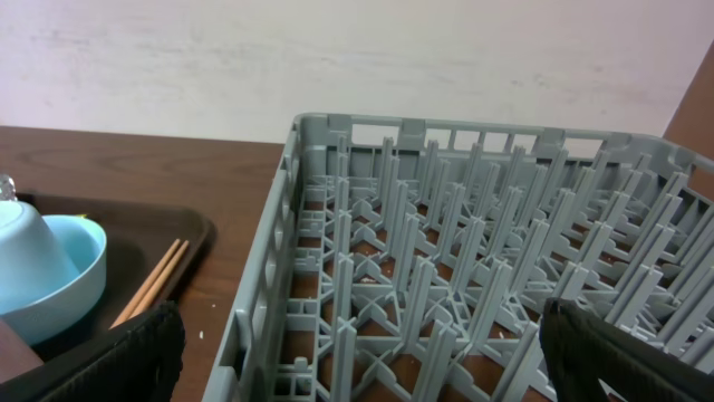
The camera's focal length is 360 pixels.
| gripper advance to level with the tray at (142, 227) | 10.4 in. |
| forward distance from the gripper tips along the gripper's pointing direction to the bowl at (48, 316) | 4.8 in. |
| the bowl at (48, 316) left or right of hand | Left. |
| the tray at (142, 227) left/right of gripper | Left. |
